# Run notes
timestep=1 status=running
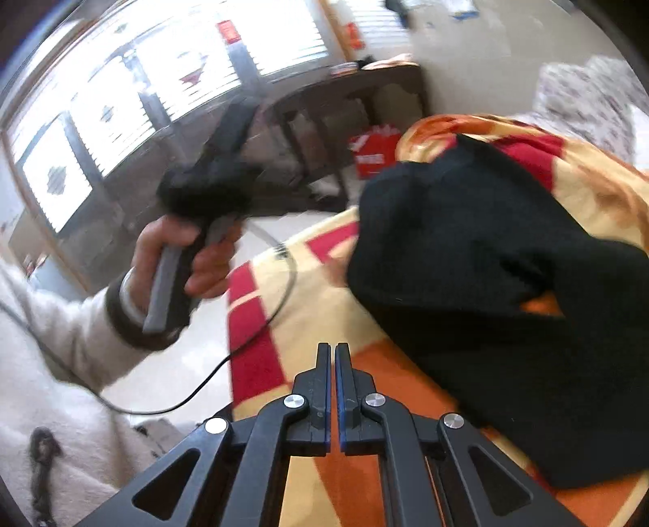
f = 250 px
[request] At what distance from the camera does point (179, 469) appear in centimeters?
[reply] 4.8
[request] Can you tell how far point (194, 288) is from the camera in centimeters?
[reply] 18.9
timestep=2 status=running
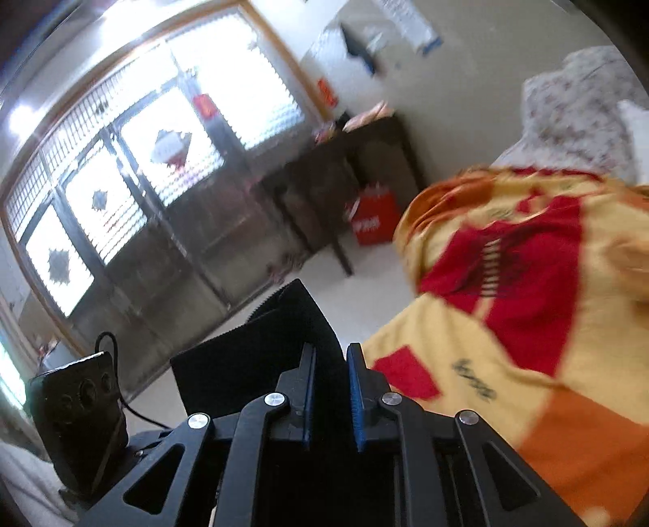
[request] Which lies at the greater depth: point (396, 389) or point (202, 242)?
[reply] point (202, 242)
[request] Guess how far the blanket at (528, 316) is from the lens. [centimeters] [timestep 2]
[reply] 19.7
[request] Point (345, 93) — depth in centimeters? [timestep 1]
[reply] 115.1
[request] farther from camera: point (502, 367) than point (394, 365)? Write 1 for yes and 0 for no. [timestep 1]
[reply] 0
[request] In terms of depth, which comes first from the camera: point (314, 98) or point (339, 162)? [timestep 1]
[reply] point (314, 98)
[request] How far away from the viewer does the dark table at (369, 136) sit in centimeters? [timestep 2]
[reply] 132.2
